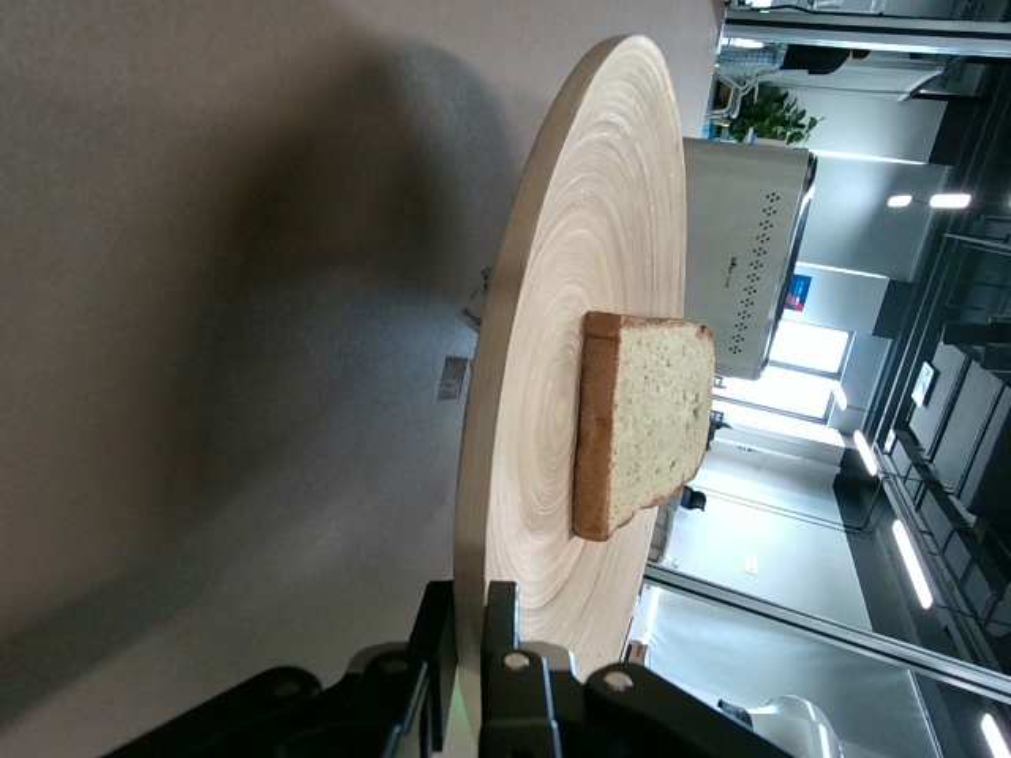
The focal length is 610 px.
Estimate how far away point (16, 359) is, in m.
0.121
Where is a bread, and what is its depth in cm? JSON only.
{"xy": [648, 367], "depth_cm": 27.9}
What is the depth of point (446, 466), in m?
0.343
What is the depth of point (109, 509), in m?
0.145
